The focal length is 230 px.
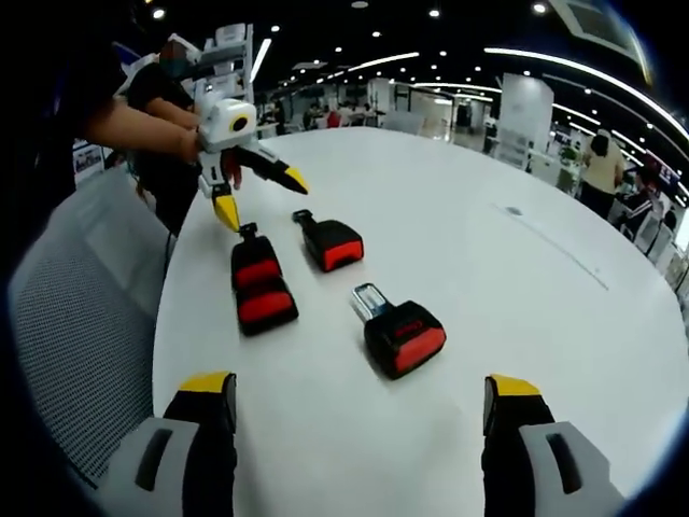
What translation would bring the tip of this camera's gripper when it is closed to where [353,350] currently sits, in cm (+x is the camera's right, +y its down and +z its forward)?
(-0.3, 0.5, 4.7)

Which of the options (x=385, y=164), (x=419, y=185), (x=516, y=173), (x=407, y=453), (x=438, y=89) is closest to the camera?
(x=407, y=453)

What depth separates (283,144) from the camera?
3.100 ft

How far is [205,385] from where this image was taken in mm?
82

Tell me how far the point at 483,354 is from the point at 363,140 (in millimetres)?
1015

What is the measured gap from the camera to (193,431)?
52mm

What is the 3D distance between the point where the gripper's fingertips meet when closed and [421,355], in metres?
0.05

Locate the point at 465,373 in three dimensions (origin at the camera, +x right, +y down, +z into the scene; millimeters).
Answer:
(89, 84, 150)

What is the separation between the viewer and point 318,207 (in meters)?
0.37

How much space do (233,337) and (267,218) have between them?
0.23 m

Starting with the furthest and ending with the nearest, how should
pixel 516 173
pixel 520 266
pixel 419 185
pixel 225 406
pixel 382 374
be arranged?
pixel 516 173
pixel 419 185
pixel 520 266
pixel 382 374
pixel 225 406

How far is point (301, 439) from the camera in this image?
0.12 metres

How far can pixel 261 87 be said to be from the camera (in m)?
4.23

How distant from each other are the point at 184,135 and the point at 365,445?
1.341 ft

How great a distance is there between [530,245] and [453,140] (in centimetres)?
572.0

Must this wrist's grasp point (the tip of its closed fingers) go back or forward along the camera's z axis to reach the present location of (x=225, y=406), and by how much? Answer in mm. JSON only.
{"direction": "back", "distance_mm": 53}

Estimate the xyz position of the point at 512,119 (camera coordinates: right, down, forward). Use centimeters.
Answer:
(300.0, -275.0, 278.6)

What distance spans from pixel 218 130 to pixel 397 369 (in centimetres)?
32.7

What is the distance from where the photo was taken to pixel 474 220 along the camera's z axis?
0.34 meters

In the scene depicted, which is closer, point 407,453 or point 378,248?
point 407,453

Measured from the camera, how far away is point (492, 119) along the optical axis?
146.90 inches

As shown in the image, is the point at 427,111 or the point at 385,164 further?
the point at 427,111

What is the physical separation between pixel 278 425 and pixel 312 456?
3.2cm

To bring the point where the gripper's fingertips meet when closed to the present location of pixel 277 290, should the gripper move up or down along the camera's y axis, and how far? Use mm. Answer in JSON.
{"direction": "up", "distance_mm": 41}

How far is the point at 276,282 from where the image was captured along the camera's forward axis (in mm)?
197

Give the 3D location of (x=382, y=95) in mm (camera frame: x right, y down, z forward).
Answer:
(782, -4411, 4651)

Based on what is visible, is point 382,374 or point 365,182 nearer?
point 382,374
